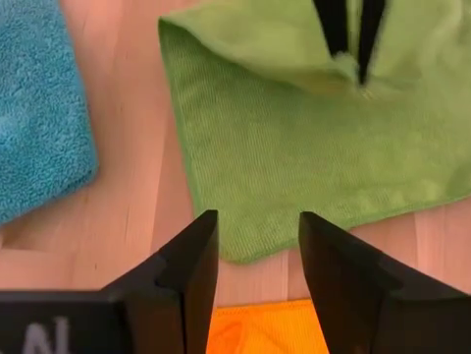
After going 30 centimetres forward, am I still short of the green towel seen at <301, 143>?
no
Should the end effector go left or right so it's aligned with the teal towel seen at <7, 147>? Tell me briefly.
Left, that's it.
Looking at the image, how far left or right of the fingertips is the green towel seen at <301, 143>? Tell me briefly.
Something like 3.9 centimetres right.
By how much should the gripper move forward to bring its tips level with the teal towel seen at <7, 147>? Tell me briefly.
7.9 centimetres or so.
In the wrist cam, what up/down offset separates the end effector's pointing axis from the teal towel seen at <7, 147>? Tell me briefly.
Should be 0.9 centimetres up.
